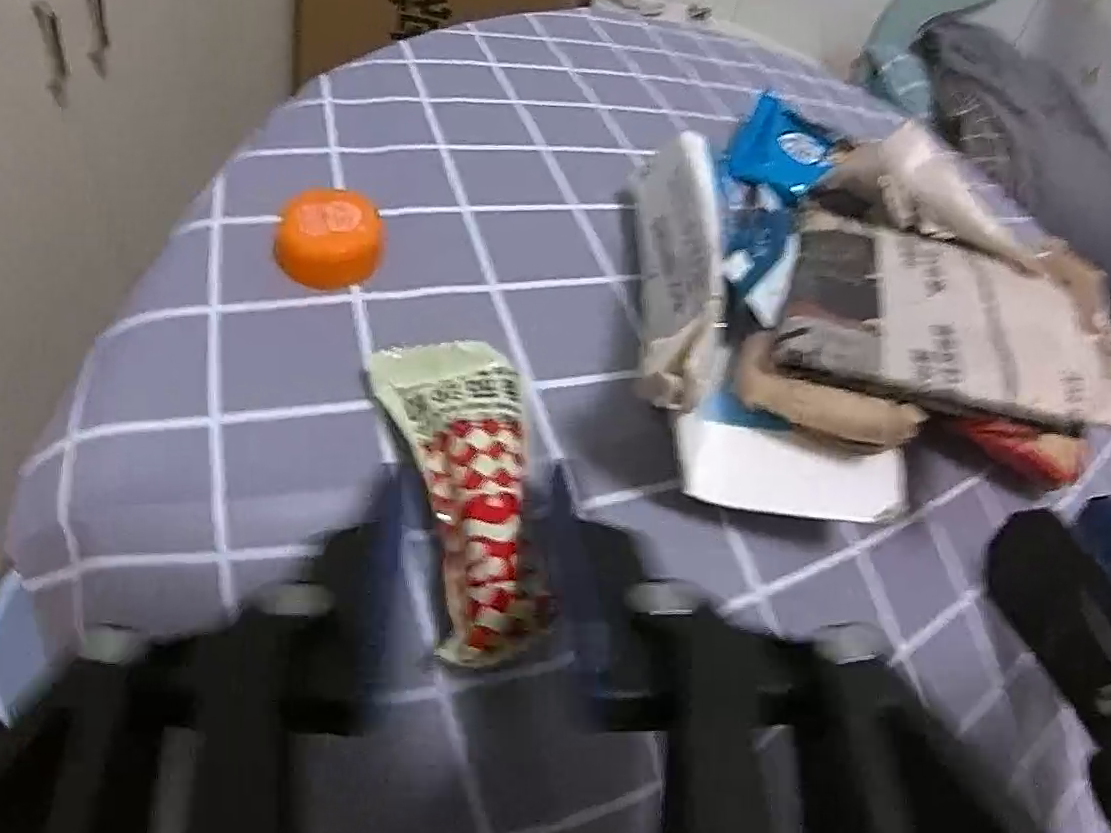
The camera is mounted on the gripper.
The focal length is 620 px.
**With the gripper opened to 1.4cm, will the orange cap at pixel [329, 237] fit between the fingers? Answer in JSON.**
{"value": false}

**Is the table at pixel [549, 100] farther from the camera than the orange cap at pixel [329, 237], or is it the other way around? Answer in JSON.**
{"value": "table"}

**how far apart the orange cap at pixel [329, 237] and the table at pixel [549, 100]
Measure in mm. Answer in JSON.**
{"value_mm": 136}

